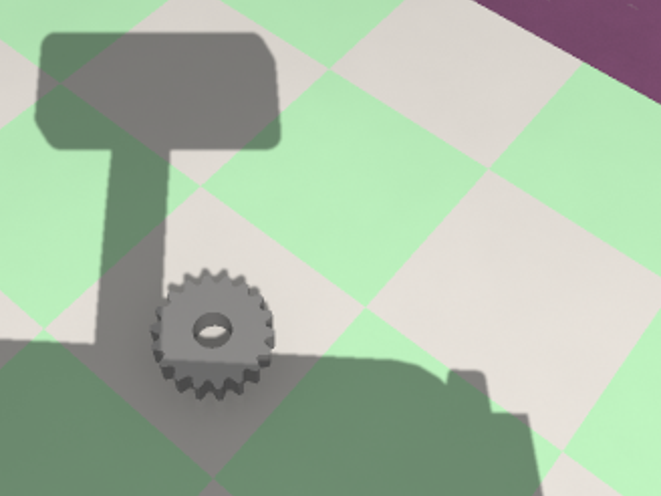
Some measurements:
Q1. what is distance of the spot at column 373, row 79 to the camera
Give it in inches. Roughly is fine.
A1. about 9 inches

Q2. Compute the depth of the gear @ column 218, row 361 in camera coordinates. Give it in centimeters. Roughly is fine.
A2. about 18 centimeters

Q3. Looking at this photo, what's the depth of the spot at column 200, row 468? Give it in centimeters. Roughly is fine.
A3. about 18 centimeters

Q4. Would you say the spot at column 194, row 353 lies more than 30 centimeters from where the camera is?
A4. nope

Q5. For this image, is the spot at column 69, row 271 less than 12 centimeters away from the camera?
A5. nope

